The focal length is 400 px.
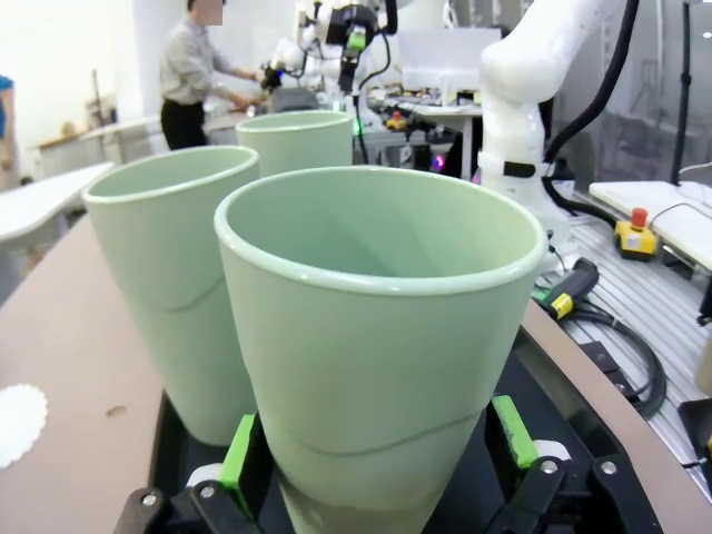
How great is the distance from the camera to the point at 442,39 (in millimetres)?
1877

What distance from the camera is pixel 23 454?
0.652ft

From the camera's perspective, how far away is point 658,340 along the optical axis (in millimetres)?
484

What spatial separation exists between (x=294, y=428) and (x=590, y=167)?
12.468 feet

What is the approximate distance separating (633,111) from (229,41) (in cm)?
430.0

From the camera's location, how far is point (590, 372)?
0.26m

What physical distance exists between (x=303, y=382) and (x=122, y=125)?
11.018 ft

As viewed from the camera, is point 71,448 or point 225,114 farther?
point 225,114

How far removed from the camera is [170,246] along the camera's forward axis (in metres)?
0.15

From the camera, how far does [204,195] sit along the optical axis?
0.493ft

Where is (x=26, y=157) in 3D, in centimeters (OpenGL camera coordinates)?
(-398.3, 142.5, -361.8)

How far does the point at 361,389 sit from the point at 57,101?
17.444 ft

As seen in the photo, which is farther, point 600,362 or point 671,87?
point 671,87

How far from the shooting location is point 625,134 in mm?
2752

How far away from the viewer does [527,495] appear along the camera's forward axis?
0.261 ft

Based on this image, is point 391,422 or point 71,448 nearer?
point 391,422

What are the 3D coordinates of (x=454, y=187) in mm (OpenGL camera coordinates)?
(29, 25, -114)

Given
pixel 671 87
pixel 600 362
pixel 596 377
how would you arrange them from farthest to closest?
pixel 671 87 > pixel 600 362 > pixel 596 377

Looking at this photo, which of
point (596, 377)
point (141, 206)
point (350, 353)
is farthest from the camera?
point (596, 377)

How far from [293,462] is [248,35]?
510.0 centimetres

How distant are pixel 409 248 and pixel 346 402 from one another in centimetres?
6.4

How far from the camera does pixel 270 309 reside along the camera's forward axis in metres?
0.07

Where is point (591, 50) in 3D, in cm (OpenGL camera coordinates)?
(196.0, 185.5, -258.9)
